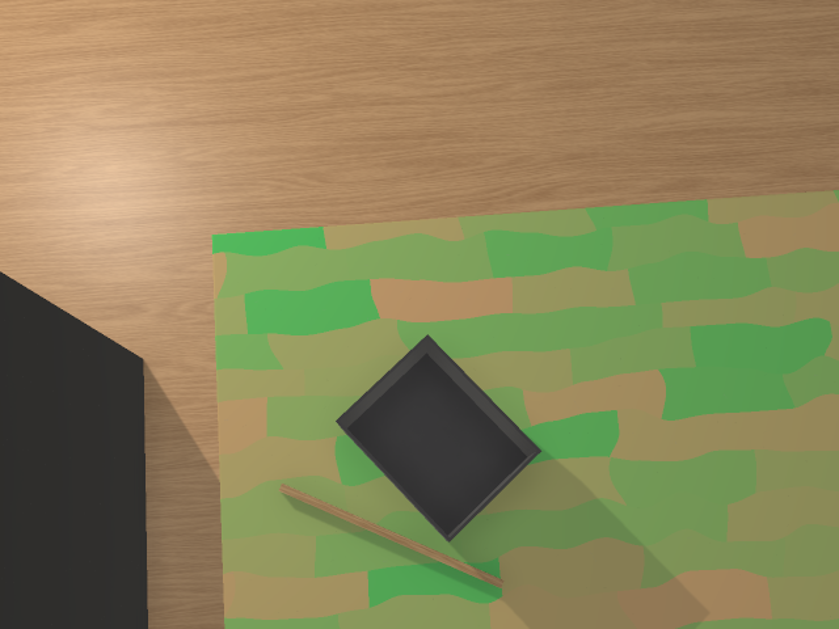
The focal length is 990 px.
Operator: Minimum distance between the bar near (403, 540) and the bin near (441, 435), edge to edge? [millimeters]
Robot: 13
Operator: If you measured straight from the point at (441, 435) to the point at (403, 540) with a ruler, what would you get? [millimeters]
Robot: 115
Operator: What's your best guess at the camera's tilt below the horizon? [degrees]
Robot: 78
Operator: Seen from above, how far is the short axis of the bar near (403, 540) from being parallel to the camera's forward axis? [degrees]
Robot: 23
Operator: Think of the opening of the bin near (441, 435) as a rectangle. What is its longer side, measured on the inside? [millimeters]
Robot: 153
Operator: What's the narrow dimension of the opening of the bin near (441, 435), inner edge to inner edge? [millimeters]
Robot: 118
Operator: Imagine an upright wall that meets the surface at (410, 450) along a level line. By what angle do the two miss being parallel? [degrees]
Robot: 90
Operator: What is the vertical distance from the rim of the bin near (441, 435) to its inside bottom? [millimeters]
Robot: 83
